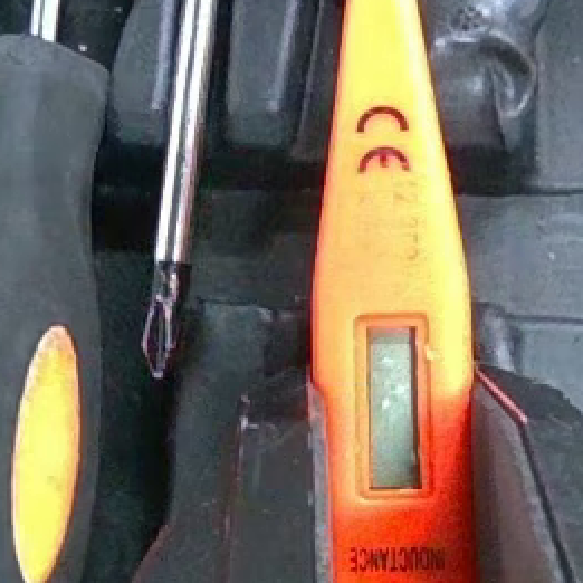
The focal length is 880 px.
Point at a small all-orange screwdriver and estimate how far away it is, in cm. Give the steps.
Location: (380, 371)
Edge pixels: (314, 338), (470, 332)
Apparent size = √((470 - 314)² + (338 - 332)²) = 156 px
Real size ≈ 1.6 cm
Distance from the camera = focal length · real size / apparent size = 880 · 1.6 / 156 = 9.0 cm
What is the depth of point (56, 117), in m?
0.110
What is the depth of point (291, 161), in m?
0.116
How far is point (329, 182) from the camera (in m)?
0.092
